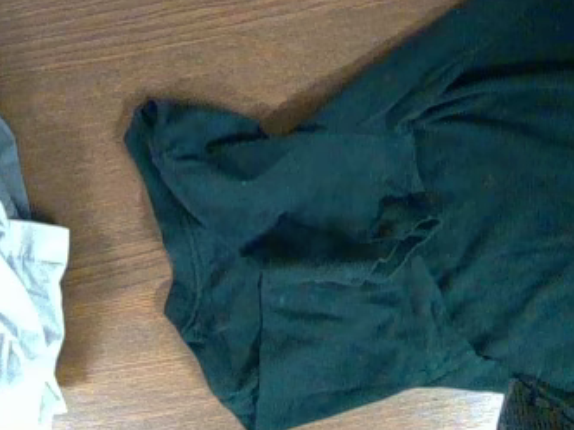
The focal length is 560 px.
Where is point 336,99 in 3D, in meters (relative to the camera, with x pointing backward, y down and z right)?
(-0.405, -0.083, 0.034)

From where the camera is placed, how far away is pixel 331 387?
0.411m

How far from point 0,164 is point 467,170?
34.0cm

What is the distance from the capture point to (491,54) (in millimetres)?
411

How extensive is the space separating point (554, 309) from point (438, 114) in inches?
6.45

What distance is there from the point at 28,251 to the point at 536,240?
0.361m

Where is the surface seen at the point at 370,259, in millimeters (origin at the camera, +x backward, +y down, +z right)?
(-406, 32, 58)

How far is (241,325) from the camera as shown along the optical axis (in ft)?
1.343

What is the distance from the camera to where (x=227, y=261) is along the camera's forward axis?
1.320ft

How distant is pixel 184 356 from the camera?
418mm

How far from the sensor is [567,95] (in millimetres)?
415

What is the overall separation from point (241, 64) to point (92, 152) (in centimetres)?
12.9

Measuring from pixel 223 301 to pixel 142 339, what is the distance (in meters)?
0.071

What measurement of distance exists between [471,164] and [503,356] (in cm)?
14.1

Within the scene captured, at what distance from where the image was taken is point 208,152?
15.69 inches

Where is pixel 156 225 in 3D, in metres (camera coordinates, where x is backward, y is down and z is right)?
(-0.412, 0.008, -0.098)

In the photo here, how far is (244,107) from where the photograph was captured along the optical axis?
16.18 inches

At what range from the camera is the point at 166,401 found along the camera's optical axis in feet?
1.376
